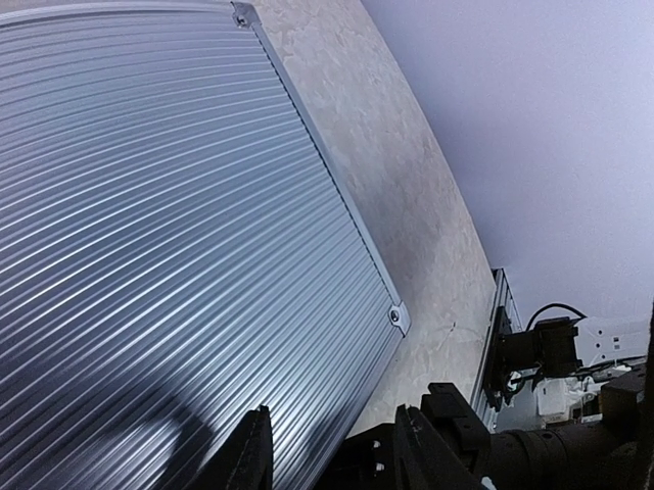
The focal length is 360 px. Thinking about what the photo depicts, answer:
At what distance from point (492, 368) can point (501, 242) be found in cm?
27.8

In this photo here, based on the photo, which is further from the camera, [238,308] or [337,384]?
[337,384]

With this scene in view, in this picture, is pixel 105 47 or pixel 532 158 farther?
pixel 532 158

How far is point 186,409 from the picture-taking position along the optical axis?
92 millimetres

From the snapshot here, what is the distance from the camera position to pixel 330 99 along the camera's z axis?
329 mm

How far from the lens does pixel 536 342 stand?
48.0 centimetres

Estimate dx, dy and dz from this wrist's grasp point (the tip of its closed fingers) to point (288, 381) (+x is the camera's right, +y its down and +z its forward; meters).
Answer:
(-0.015, -0.002, 0.029)

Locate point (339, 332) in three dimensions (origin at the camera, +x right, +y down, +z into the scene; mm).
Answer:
(5, 37, 152)

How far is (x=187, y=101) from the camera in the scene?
0.12m

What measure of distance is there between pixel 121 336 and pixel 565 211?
693 mm

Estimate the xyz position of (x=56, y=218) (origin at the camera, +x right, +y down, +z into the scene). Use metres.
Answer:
(-0.071, -0.007, 0.076)

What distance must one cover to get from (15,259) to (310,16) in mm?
392

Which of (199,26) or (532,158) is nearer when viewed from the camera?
(199,26)

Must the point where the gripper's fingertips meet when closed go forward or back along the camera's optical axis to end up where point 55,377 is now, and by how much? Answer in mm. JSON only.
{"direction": "back", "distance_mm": 27}

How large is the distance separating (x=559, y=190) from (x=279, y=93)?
1.926 feet

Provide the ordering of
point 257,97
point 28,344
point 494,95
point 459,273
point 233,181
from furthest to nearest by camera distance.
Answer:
1. point 494,95
2. point 459,273
3. point 257,97
4. point 233,181
5. point 28,344

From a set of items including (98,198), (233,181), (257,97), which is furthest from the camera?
(257,97)

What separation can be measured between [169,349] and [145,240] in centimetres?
3.2

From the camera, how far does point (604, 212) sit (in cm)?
52.3

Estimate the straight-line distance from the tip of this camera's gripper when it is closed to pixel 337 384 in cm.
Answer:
4.8

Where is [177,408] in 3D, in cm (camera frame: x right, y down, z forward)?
(-4.3, 4.6, 9.0)

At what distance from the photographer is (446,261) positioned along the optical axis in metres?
0.44

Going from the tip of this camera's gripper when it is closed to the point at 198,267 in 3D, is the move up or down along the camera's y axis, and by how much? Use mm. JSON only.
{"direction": "up", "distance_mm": 44}

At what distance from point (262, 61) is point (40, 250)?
13.4 cm

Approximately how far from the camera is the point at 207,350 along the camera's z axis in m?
0.10

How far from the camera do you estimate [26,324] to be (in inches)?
2.52

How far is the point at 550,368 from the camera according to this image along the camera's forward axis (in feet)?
1.48
